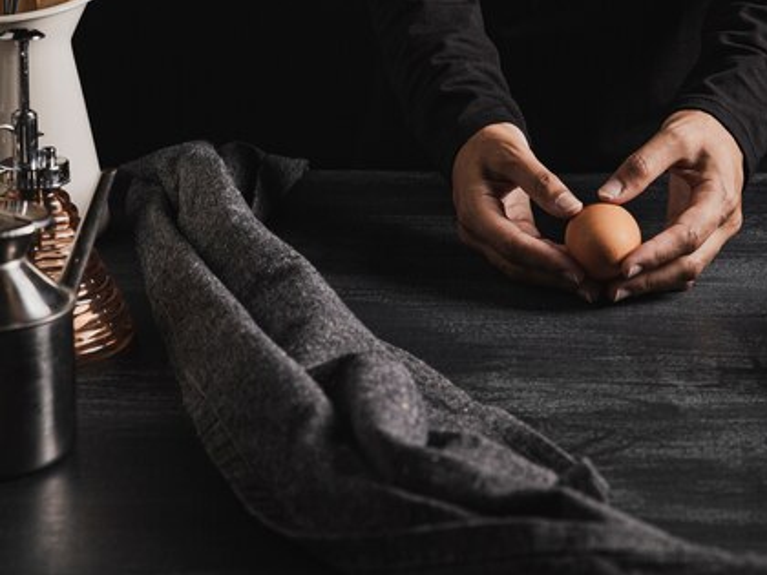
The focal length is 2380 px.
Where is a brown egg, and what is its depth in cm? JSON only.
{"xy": [601, 238], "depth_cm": 136.5}
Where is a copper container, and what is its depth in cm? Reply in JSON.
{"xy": [94, 287], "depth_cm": 127.9}
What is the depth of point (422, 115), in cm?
161.3
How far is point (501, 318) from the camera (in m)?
1.343
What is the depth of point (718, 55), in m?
1.618
